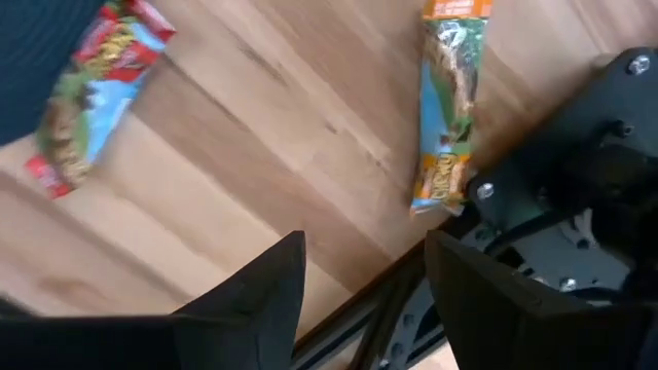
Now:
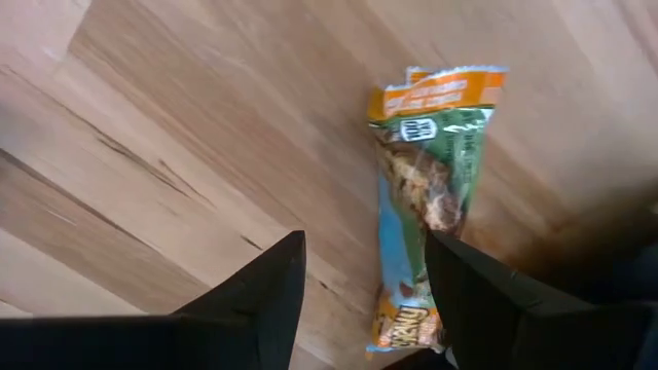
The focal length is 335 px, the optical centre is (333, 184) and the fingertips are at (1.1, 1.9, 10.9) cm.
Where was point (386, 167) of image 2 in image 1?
[432, 49]
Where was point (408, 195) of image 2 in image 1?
[445, 66]
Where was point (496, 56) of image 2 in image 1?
out of view
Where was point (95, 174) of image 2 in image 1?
[229, 75]
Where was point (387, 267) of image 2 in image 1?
[426, 131]
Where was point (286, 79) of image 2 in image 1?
[368, 3]
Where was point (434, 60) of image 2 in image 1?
out of view
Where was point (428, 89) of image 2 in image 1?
[454, 3]
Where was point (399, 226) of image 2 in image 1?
[436, 96]
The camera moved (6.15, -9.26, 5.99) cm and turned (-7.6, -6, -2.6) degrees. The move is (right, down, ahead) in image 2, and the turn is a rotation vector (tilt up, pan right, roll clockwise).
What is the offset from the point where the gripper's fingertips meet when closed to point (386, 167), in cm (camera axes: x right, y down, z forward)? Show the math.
In image 1: (432, 49)
Lens distortion: small
Without the rotation = (432, 49) rotated by (7.6, 6, 2.6) degrees = (488, -7)
Parallax in y = -7 - 167 = -174 px
Pixels from centre = -7 - 184 = -191 px
Depth = (focal length * move down - pixels from centre * move ahead) / parallax = (335 * (-9.26) - (-191) * 5.99) / (-174) = (-3102.1 - (-1144.09)) / (-174) = -1958.01 / (-174) = 11.3 cm
Right of the camera = (x - centre x) * depth / focal length = (386 - 333) * 11.3 / 335 = 1.8 cm
Down from the camera = (y - centre y) * depth / focal length = (167 - 184) * 11.3 / 335 = -0.6 cm
From the fingertips = (right, down, depth) - fingertips = (1.8, -0.6, 11.3) - (1.1, 1.9, 10.9) = (0.7, -2.5, 0.4) cm
Between the fingers? no
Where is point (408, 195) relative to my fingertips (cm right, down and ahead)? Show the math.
In image 1: (445, 66)
Lens distortion: small
Without the rotation = (445, 66) rotated by (7.6, 6, 2.6) degrees = (501, 13)
Parallax in y = 13 - 195 = -182 px
Pixels from centre = 13 - 184 = -171 px
Depth = (focal length * move down - pixels from centre * move ahead) / parallax = (335 * (-9.26) - (-171) * 5.99) / (-182) = (-3102.1 - (-1024.29)) / (-182) = -2077.81 / (-182) = 11.4 cm
Right of the camera = (x - centre x) * depth / focal length = (408 - 333) * 11.4 / 335 = 2.6 cm
Down from the camera = (y - centre y) * depth / focal length = (195 - 184) * 11.4 / 335 = 0.4 cm
From the fingertips = (right, down, depth) - fingertips = (2.6, 0.4, 11.4) - (1.1, 1.9, 10.9) = (1.5, -1.5, 0.5) cm
Between the fingers? maybe
